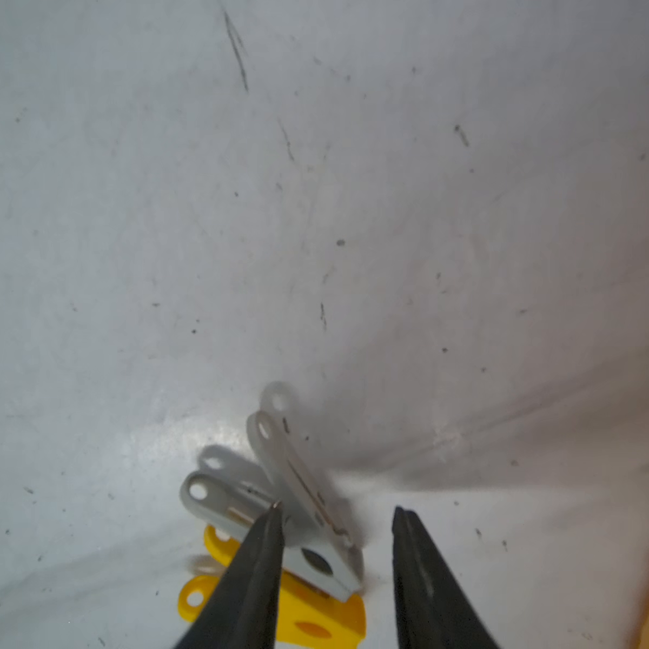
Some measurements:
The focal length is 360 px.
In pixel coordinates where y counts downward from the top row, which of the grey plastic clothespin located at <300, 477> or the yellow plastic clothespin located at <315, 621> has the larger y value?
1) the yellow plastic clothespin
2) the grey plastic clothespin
1

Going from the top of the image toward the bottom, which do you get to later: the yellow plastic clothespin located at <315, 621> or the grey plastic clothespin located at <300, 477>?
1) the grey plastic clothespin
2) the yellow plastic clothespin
2

